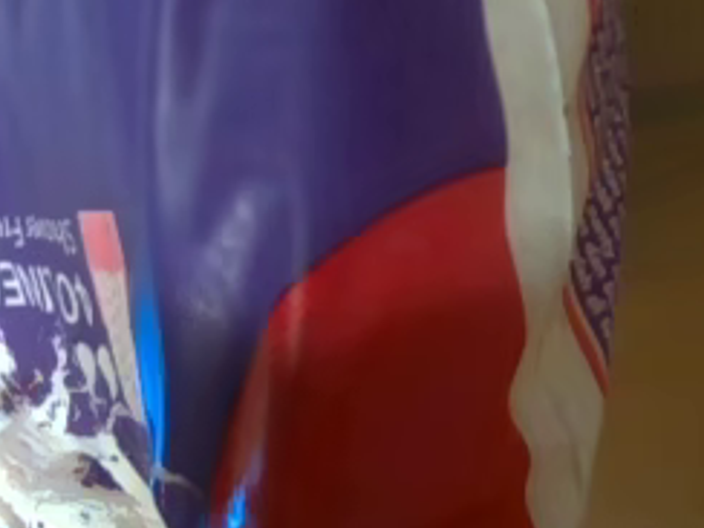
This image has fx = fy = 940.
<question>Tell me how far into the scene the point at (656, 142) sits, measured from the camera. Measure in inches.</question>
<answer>The point at (656, 142) sits about 9.5 in away.</answer>
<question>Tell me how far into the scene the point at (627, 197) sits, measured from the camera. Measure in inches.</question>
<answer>The point at (627, 197) sits about 9.6 in away.</answer>
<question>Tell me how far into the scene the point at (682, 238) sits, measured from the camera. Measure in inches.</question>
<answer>The point at (682, 238) sits about 9.3 in away.</answer>
